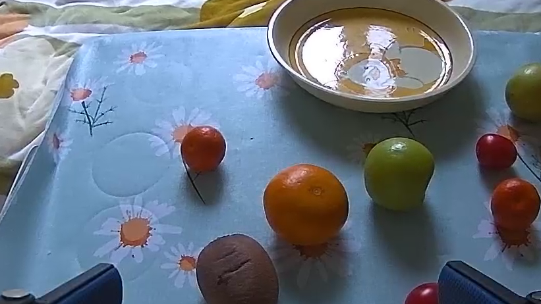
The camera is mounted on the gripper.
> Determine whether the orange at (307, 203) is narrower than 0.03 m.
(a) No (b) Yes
a
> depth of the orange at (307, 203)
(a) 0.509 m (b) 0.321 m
b
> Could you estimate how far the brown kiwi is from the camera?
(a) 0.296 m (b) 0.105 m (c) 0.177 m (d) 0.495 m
a
